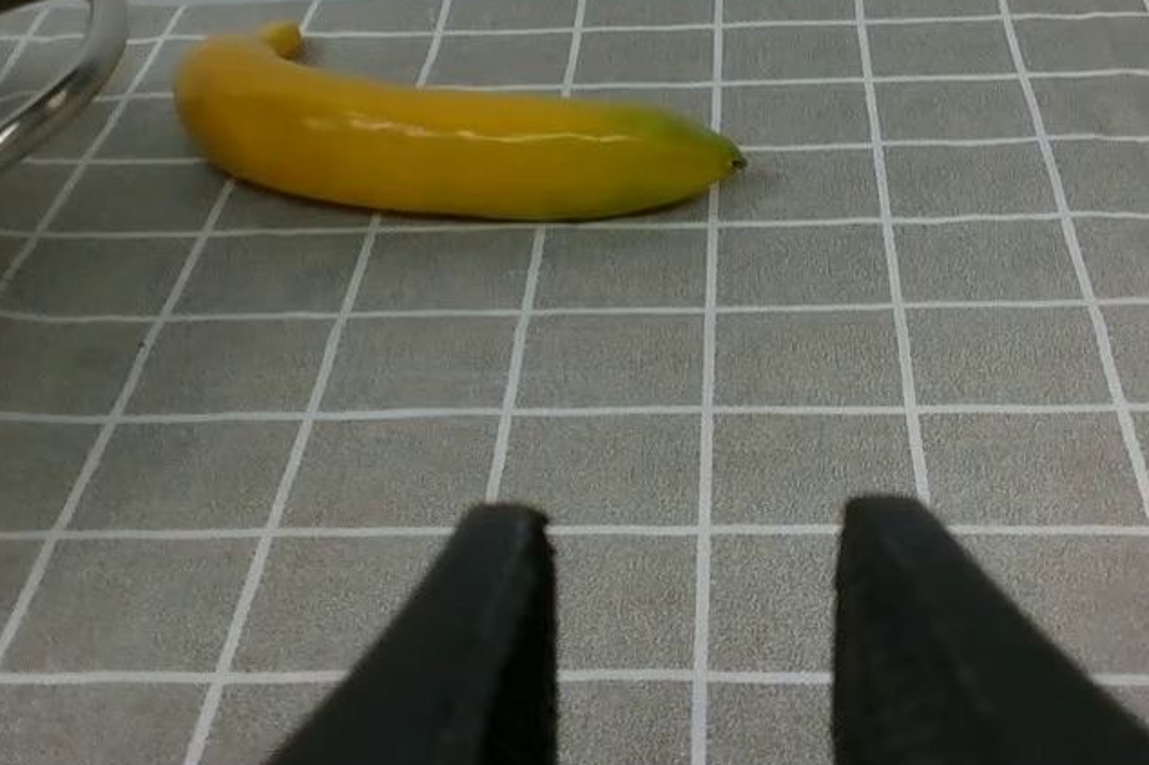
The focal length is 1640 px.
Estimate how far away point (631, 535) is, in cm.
34.9
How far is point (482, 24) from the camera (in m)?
0.577
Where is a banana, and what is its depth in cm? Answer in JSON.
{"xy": [347, 140], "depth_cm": 45.5}
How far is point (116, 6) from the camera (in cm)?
43.9
